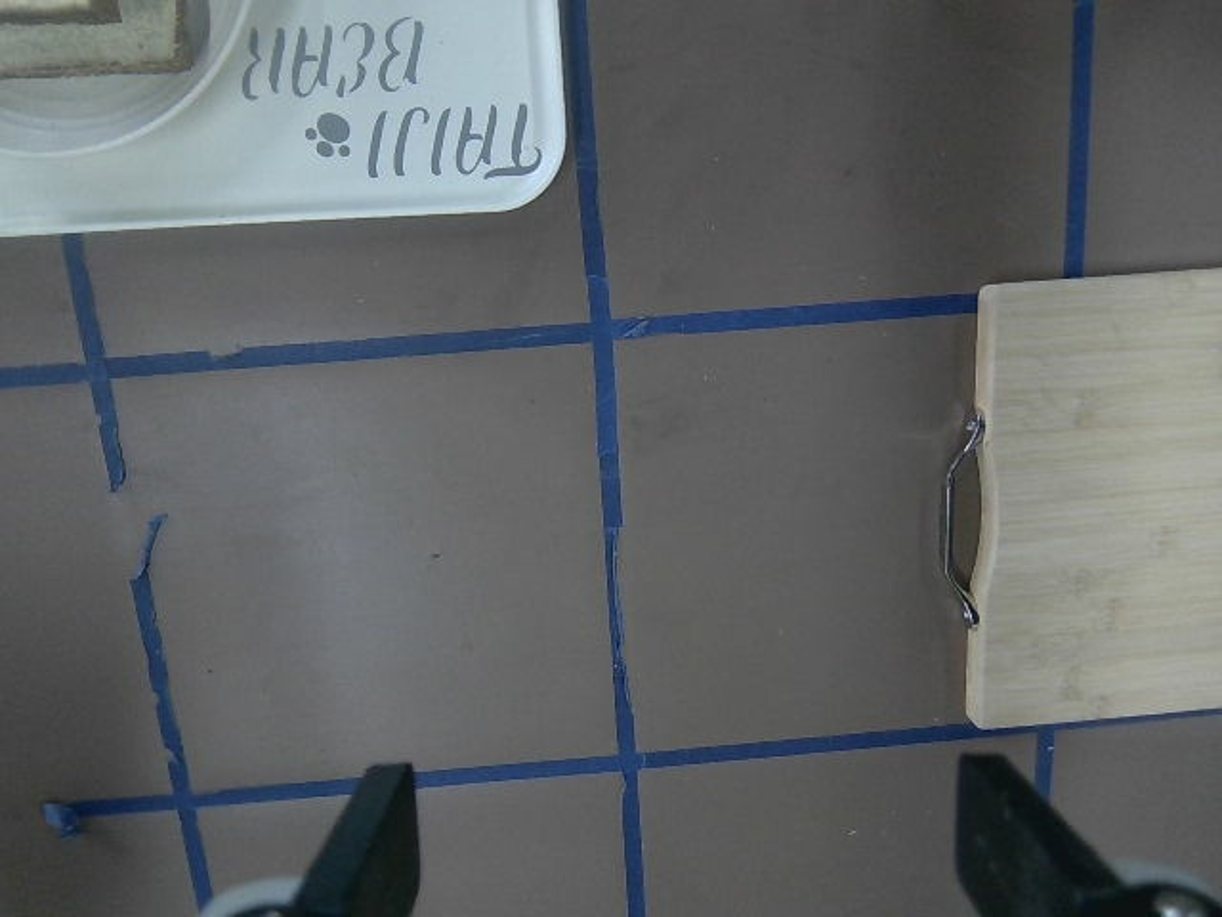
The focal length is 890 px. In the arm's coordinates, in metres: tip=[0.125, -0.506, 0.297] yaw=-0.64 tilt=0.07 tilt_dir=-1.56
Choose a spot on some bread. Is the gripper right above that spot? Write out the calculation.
Bread: pixel (146, 42)
Going straight down, the gripper lands at: (613, 475)
Offset right in the image ≈ -0.193 m
Offset up in the image ≈ 0.197 m
Image right, in the arm's axes = (cos(yaw), sin(yaw)) = (cos(-0.64), sin(-0.64)) = (0.802, -0.597)
Image up, in the arm's axes = (-sin(yaw), cos(yaw)) = (0.597, 0.802)
Move = offset right * image right + offset up * image up = -0.193 * (0.802, -0.597) + 0.197 * (0.597, 0.802) = (-0.037, 0.273) m
Goal = tip + move = (0.125, -0.506) + (-0.037, 0.273) = (0.088, -0.233) m
Length of the move = sqrt((-0.037)^2 + 0.273^2) = 0.275 m
Lined up (within 0.02 m)? 0.275 >= 0.02, so no
